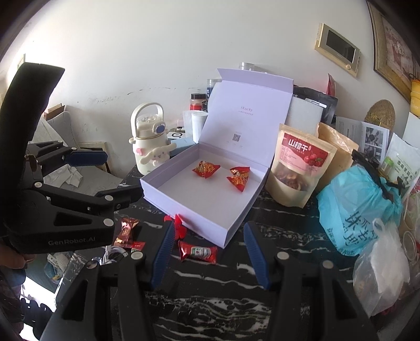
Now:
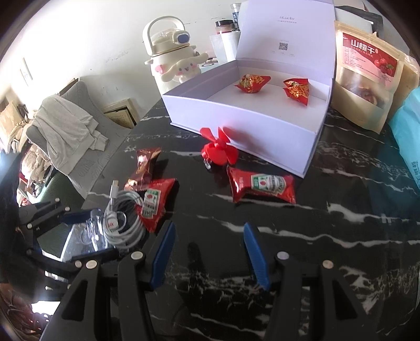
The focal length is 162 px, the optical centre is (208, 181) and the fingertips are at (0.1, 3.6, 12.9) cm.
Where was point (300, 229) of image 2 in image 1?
[217, 276]
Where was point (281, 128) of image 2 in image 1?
[209, 224]
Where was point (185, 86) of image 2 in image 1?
[156, 172]
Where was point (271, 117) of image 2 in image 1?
[204, 217]
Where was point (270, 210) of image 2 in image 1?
[201, 266]
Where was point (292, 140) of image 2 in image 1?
[216, 230]
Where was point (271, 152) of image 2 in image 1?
[205, 233]
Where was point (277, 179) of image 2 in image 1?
[206, 250]
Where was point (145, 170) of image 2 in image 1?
[129, 235]
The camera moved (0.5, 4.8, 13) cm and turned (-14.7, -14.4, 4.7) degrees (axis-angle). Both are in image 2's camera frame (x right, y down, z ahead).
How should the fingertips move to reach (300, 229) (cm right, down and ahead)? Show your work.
In image 1: (217, 276)
Lens distortion: too large to triangulate
Depth ≈ 12.3 cm
Right of the camera ≈ 8.1 cm
Down from the camera ≈ 4.2 cm
Offset = (right, down, depth) - fingertips = (8.1, 4.2, 12.3) - (0.1, 3.6, 12.9) = (8.0, 0.6, -0.6) cm
If I closed now, would that point be between the fingertips? no
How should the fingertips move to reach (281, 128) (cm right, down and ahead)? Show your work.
In image 1: (209, 224)
Lens distortion: too large to triangulate
Depth ≈ 12.9 cm
Right of the camera ≈ 6.5 cm
Down from the camera ≈ -4.8 cm
Offset = (right, down, depth) - fingertips = (6.5, -4.8, 12.9) - (0.1, 3.6, 12.9) = (6.4, -8.4, 0.0) cm
If I closed now, would that point be between the fingertips? no
